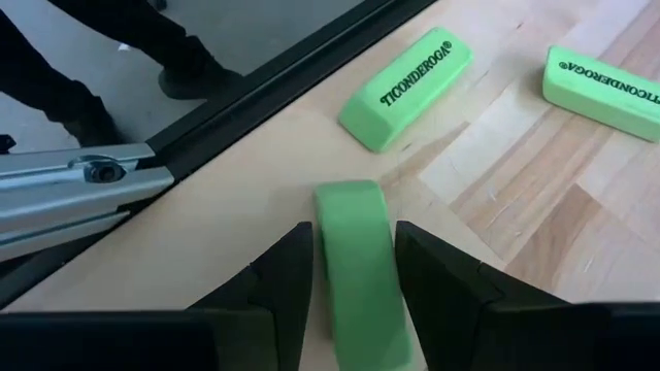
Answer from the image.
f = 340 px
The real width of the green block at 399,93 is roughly 0.8 inches.
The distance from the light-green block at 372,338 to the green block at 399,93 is 3.2 inches.
